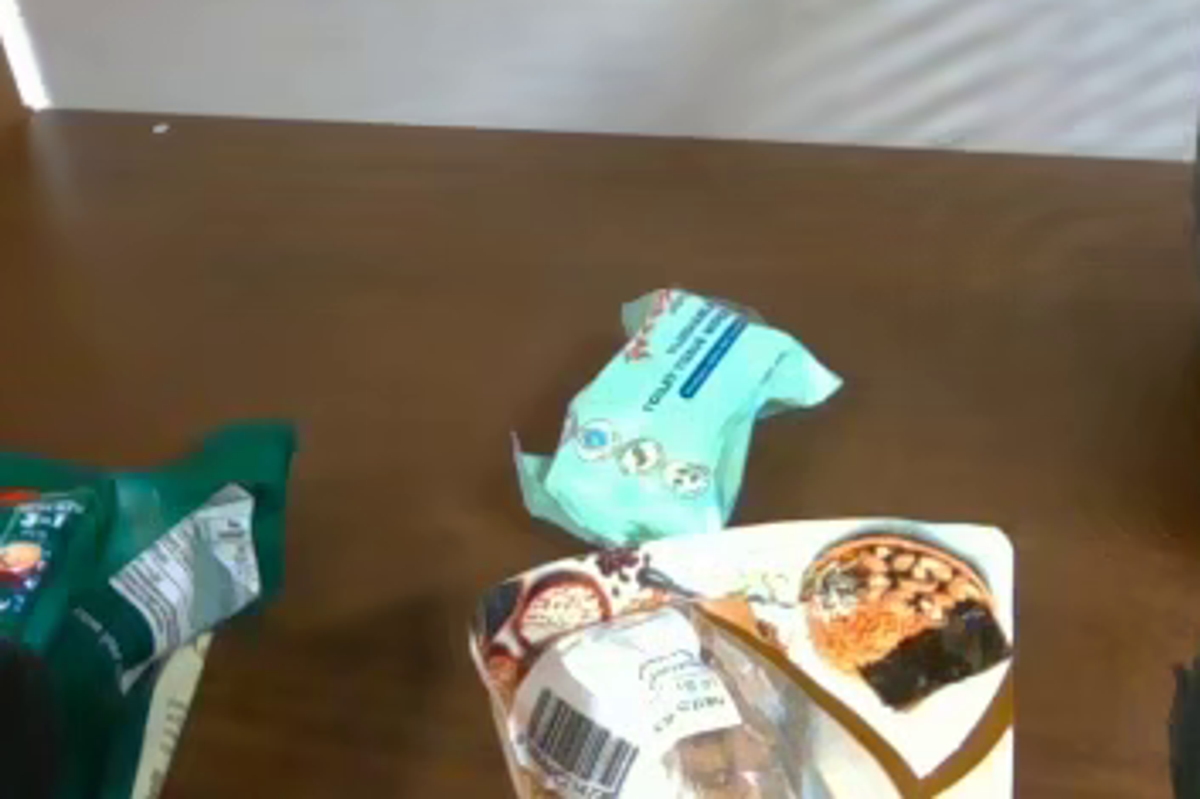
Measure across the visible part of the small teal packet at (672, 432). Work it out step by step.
Physical size ≈ 5.7 cm
Edges: (597, 378), (743, 484)
Size in pixels = √((743 − 597)² + (484 − 378)²) = 180 px
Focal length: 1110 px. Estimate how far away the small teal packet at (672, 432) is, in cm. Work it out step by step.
Distance = focal length × physical size ÷ size in pixels = 1110 × 5.7 ÷ 180 = 35.1 cm
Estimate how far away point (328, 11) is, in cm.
65.2
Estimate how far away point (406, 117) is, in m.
0.678
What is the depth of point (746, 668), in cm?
22.8
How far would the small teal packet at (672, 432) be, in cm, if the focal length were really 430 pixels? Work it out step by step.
Distance = focal length × physical size ÷ size in pixels = 430 × 5.7 ÷ 180 = 13.6 cm
